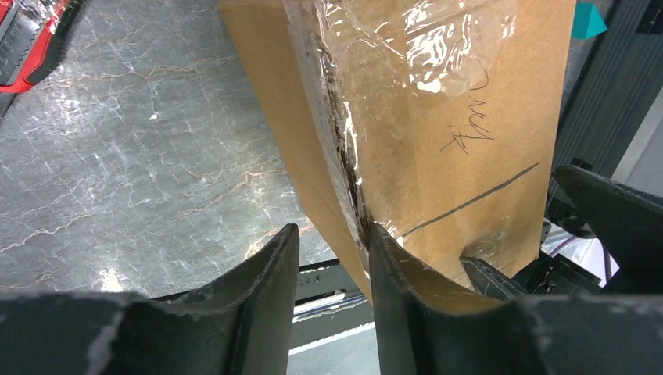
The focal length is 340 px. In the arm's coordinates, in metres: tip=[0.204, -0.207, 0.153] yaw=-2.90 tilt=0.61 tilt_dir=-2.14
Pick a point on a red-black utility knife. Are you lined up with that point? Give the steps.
Red-black utility knife: at (37, 19)
Spot straight below the gripper: (249, 135)
Gap right in the image ≈ -0.103 m
Gap up in the image ≈ 0.084 m
Image right, in the arm's axes = (cos(yaw), sin(yaw)) = (cos(-2.90), sin(-2.90)) = (-0.971, -0.239)
Image up, in the arm's axes = (-sin(yaw), cos(yaw)) = (0.239, -0.971)
Move = gap right × image right + gap up × image up = -0.103 × (-0.971, -0.239) + 0.084 × (0.239, -0.971) = (0.120, -0.057) m
Target = tip + move = (0.204, -0.207) + (0.120, -0.057) = (0.324, -0.264) m
Length of the move = √(0.120² + (-0.057)²) = 0.133 m
Lined up (within 0.02 m)? 0.133 ≥ 0.02, so no
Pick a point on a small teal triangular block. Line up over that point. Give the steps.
Small teal triangular block: at (590, 26)
Spot straight below the gripper: (249, 135)
Gap right in the image ≈ 0.361 m
Gap up in the image ≈ 0.072 m
Image right, in the arm's axes = (cos(yaw), sin(yaw)) = (cos(-2.90), sin(-2.90)) = (-0.971, -0.239)
Image up, in the arm's axes = (-sin(yaw), cos(yaw)) = (0.239, -0.971)
Move = gap right × image right + gap up × image up = 0.361 × (-0.971, -0.239) + 0.072 × (0.239, -0.971) = (-0.333, -0.156) m
Target = tip + move = (0.204, -0.207) + (-0.333, -0.156) = (-0.129, -0.363) m
Length of the move = √((-0.333)² + (-0.156)²) = 0.368 m
Lined up before the move (within 0.02 m)? 0.368 ≥ 0.02, so no
